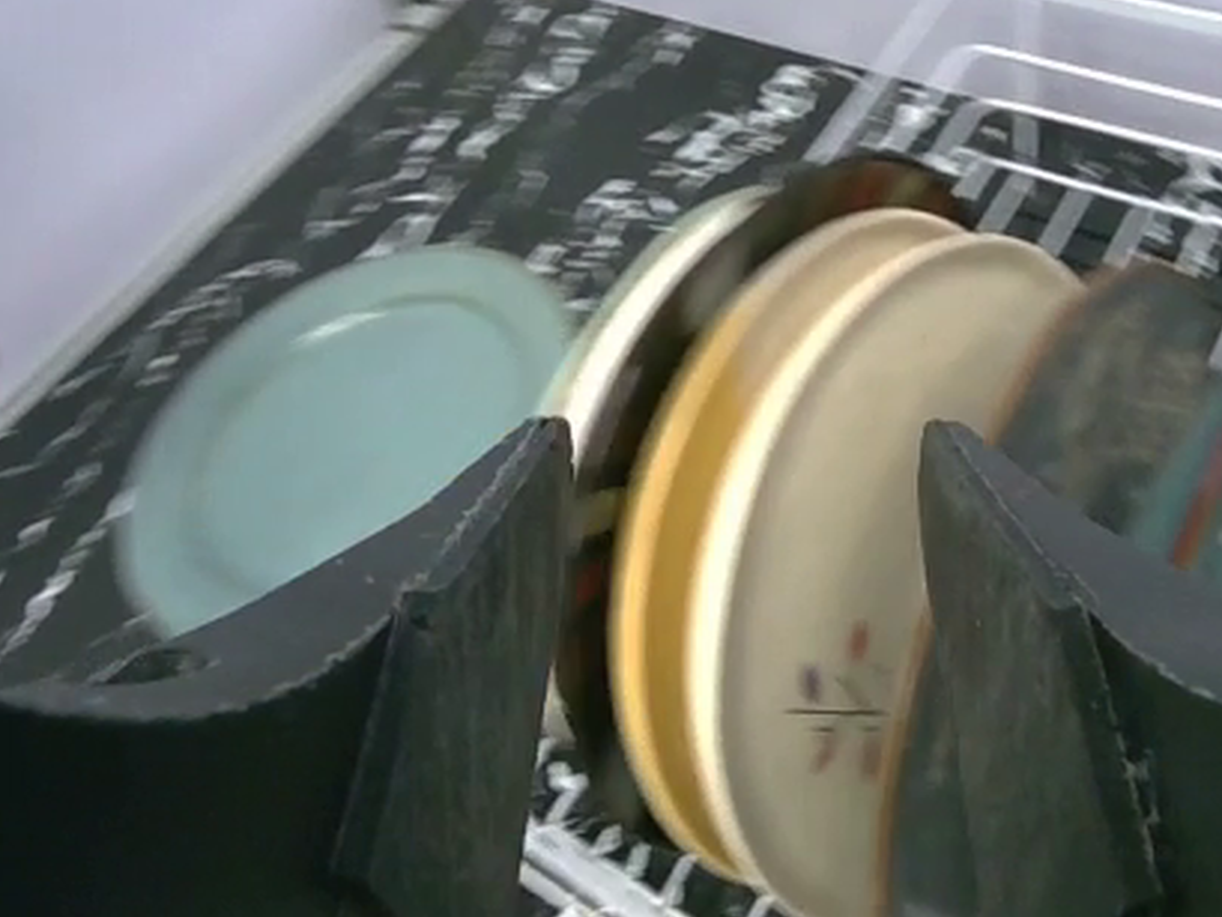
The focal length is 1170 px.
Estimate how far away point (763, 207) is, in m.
0.32
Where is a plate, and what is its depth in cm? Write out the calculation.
Pixel: (348, 401)
Edges: (118, 550), (539, 282)
Span in pixels = √((539 − 118)² + (550 − 282)²) = 499 px
Physical span ≈ 21.8 cm
Depth = focal length × physical span ÷ span in pixels = 1170 × 21.8 ÷ 499 = 51.1 cm
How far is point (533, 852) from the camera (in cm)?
43.1
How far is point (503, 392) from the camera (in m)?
0.54
